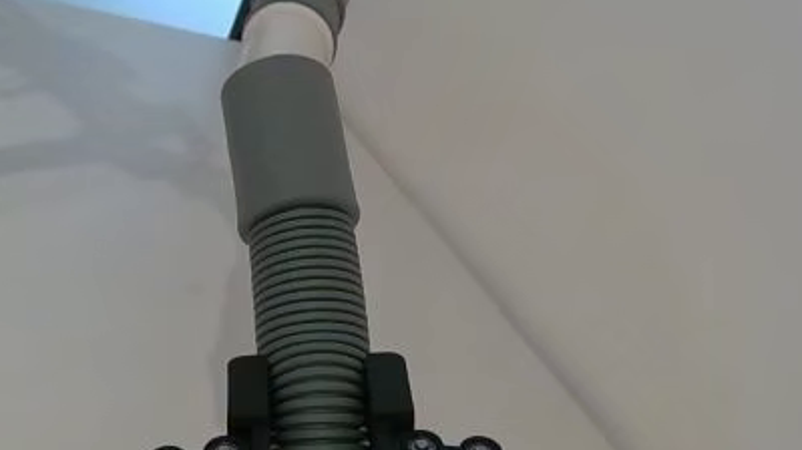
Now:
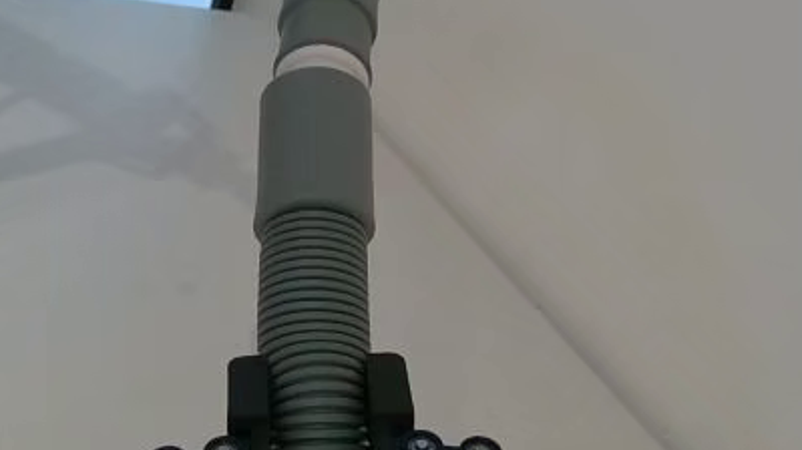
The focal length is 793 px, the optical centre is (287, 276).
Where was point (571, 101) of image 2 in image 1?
[573, 141]
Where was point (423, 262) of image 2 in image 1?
[422, 285]
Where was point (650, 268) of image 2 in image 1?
[640, 301]
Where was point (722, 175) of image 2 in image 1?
[712, 215]
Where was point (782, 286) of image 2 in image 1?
[764, 320]
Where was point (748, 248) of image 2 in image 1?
[734, 283]
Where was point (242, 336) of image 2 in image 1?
[247, 335]
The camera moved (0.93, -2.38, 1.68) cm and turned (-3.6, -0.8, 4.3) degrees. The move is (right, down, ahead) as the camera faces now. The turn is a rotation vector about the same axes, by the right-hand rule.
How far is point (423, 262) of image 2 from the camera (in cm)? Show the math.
In image 1: (422, 285)
Lens distortion: small
Corrected for the turn = (422, 285) rotated by (3.6, 0.8, -4.3) degrees = (432, 225)
Shift in y = 225 - 262 = -37 px
Pixels from centre = 225 - 276 = -51 px
Depth = (focal length * move down - pixels from centre * move ahead) / shift = (793 * (-2.38) - (-51) * 1.68) / (-37) = (-1887.34 - (-85.68)) / (-37) = -1801.66 / (-37) = 48.7 cm
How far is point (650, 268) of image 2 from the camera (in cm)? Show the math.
In image 1: (640, 301)
Lens distortion: small
Corrected for the turn = (640, 301) rotated by (3.6, 0.8, -4.3) degrees = (653, 224)
Shift in y = 224 - 268 = -44 px
Pixels from centre = 224 - 276 = -52 px
Depth = (focal length * move down - pixels from centre * move ahead) / shift = (793 * (-2.38) - (-52) * 1.68) / (-44) = (-1887.34 - (-87.36)) / (-44) = -1799.98 / (-44) = 40.9 cm
